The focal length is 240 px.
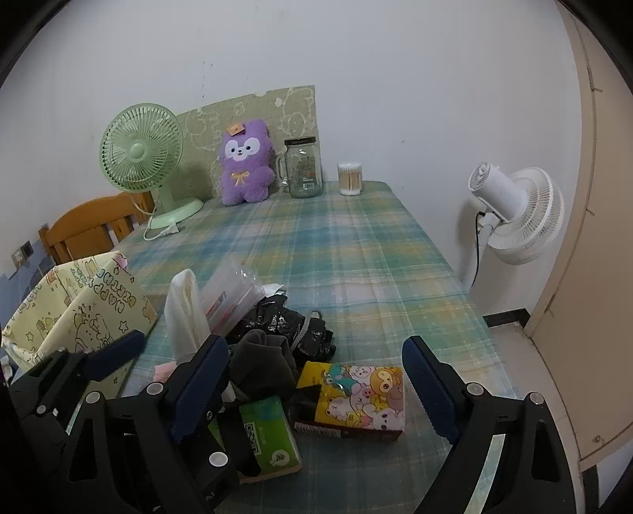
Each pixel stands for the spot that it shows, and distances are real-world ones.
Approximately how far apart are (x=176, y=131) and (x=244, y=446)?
58.7cm

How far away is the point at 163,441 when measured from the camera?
4.3 centimetres

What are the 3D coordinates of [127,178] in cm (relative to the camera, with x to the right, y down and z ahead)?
(-43.0, -21.5, 40.8)

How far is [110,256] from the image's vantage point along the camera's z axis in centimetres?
19.6

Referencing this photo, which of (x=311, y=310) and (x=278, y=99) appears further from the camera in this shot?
(x=278, y=99)

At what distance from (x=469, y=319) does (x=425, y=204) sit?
0.553m

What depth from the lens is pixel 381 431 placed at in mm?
121

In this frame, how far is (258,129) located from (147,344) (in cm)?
54.2

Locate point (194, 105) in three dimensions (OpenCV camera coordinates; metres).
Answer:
(-0.338, -0.467, 0.503)

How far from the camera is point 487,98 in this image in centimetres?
44.6

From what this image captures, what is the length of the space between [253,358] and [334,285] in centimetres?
14.8

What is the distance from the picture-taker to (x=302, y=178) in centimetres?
52.4

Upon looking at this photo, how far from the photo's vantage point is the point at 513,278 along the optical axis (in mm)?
825

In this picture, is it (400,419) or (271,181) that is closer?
(400,419)

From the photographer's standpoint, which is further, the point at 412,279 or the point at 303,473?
the point at 412,279

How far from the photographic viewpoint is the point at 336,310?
0.244 metres

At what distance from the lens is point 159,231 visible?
0.506 m

